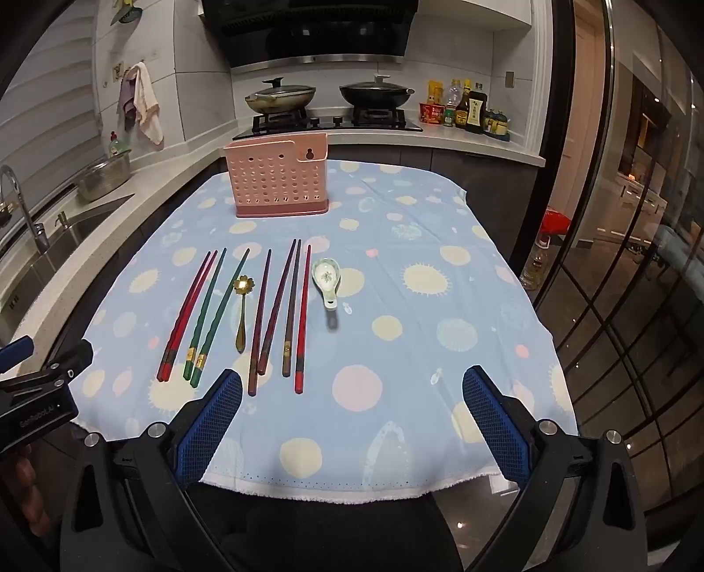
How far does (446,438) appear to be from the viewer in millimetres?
203

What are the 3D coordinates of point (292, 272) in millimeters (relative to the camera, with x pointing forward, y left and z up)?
(364, 84, 32)

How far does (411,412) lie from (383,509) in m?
0.091

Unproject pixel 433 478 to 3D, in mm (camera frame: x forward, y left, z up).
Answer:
(178, -64, -148)

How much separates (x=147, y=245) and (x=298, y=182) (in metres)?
0.334

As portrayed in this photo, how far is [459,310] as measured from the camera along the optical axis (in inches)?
12.41

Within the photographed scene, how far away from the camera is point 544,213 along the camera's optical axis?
3.427 ft

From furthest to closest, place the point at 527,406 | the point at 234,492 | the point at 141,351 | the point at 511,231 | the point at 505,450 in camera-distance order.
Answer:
the point at 511,231, the point at 141,351, the point at 527,406, the point at 234,492, the point at 505,450

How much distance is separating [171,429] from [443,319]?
0.290 metres

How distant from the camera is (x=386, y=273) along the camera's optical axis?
364 mm

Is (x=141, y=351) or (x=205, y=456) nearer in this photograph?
(x=205, y=456)

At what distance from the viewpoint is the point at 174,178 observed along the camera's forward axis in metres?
0.577

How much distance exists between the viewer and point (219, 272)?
366 mm

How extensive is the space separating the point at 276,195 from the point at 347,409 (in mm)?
391

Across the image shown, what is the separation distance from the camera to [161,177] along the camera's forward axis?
61.1 cm

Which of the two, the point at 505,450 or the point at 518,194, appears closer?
the point at 505,450

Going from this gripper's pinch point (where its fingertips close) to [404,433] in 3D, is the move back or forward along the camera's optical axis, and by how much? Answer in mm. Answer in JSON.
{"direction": "forward", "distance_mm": 80}

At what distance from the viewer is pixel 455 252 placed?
15.96 inches

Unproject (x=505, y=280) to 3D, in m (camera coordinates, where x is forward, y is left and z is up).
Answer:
(0.361, -0.226, 0.022)

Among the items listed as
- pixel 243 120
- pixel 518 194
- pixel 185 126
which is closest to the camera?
pixel 185 126

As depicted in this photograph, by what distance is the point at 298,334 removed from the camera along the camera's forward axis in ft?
0.937

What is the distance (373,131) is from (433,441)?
96.1 cm

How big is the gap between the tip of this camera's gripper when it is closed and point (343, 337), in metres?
0.157

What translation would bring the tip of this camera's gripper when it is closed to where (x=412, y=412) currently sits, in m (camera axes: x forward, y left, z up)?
(0.095, -0.051, -0.067)

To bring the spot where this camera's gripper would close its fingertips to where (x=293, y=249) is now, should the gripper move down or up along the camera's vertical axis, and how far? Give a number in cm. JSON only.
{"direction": "up", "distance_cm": 10.6}

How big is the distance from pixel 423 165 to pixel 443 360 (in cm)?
86.9

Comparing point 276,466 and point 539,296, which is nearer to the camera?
point 276,466
